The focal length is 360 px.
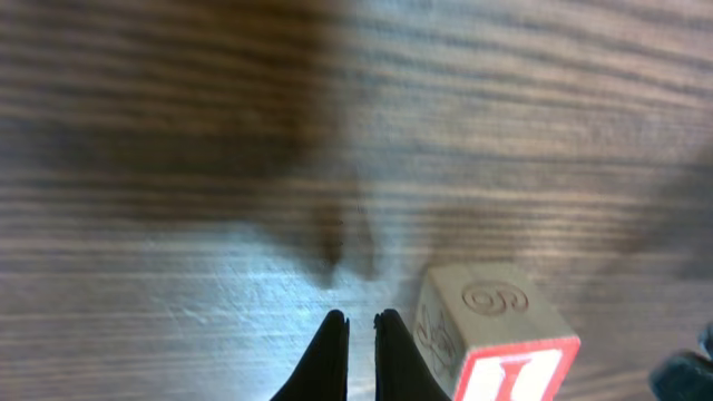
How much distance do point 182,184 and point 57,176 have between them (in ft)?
0.08

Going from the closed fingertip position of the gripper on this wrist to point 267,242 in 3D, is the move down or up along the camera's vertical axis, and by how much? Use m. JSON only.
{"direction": "up", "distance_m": 0.023}

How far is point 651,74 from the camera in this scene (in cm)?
8.8

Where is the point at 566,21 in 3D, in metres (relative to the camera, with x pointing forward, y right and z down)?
(0.079, 0.046, -0.040)

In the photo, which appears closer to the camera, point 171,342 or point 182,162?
point 182,162

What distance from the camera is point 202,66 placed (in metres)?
0.07

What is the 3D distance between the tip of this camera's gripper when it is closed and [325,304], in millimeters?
15

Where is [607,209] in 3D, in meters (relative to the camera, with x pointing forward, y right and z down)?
(0.108, 0.075, 0.002)

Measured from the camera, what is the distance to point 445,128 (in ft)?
0.28

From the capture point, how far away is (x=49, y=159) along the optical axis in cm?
7.6

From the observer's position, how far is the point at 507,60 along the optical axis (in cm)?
8.1

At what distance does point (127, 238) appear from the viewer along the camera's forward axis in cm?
8.7

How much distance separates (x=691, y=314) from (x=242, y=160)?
17.6cm

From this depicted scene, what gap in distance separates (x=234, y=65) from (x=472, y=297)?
0.08m

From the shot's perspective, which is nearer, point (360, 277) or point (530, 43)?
point (530, 43)

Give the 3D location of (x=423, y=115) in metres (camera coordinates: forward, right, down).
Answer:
(0.084, 0.015, -0.020)

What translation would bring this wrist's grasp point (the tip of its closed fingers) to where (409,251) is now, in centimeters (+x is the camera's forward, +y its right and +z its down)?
(0.8, 1.6, -2.0)

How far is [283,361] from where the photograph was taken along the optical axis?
11.6 centimetres

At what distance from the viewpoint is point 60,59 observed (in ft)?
0.22

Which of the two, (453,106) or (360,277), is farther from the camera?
(360,277)

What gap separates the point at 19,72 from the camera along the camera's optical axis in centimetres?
6.7

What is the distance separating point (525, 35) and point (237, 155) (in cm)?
6.9

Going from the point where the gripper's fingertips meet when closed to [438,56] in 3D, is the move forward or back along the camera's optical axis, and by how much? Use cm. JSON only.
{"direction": "back", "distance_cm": 1.7}

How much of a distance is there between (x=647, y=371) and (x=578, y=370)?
0.122ft
